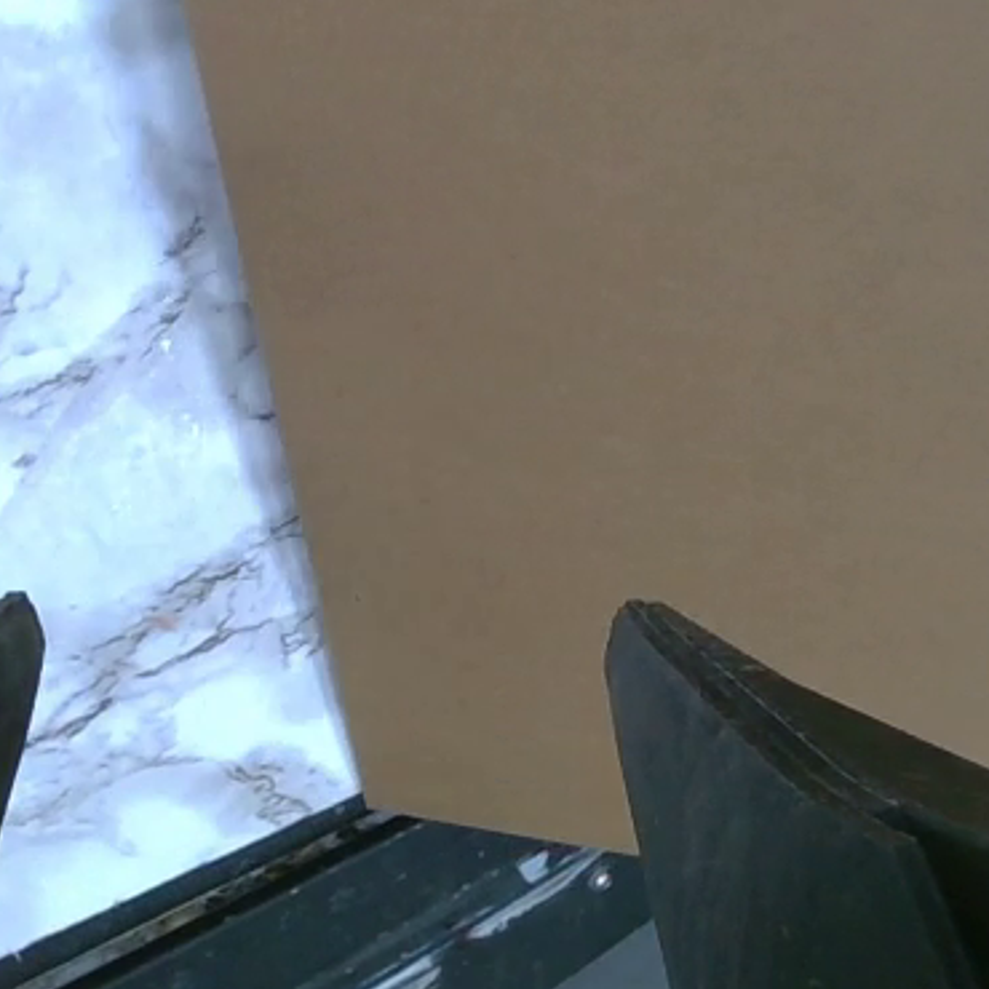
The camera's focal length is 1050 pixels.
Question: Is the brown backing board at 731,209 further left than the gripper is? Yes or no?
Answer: No

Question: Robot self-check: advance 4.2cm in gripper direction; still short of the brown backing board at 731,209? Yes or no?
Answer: Yes

